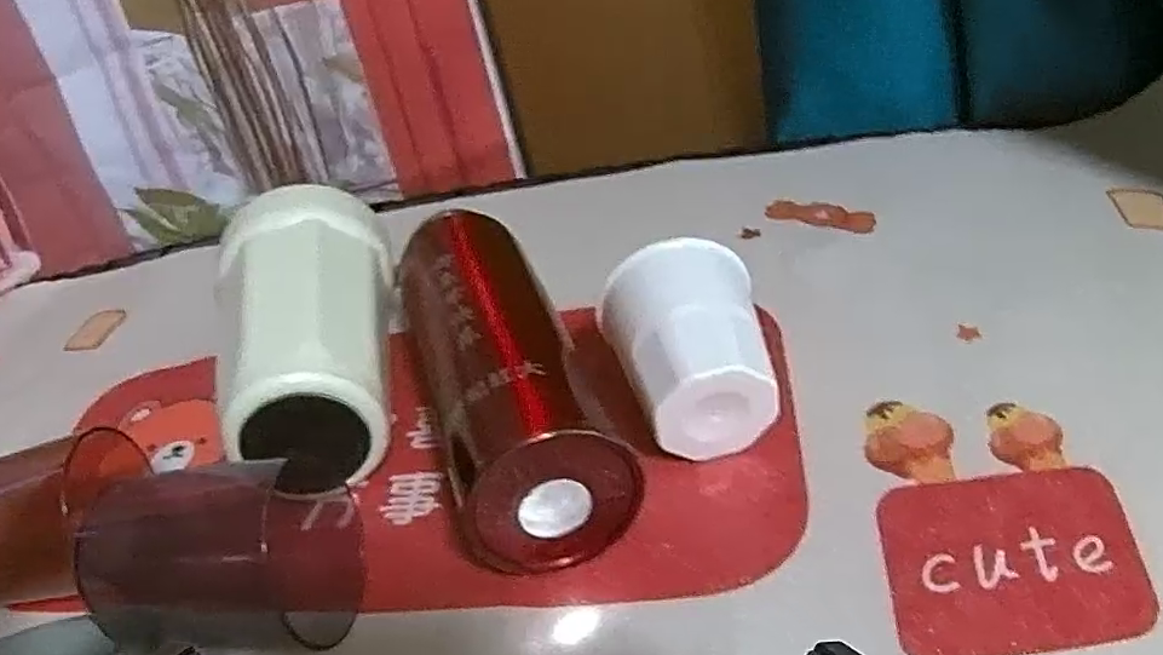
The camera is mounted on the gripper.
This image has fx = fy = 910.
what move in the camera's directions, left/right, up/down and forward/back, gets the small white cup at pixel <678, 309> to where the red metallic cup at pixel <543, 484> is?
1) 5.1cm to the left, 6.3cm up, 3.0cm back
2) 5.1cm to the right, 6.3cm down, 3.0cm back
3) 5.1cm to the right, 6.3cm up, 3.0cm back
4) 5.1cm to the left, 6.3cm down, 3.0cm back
4
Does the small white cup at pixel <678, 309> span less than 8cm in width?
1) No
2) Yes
2
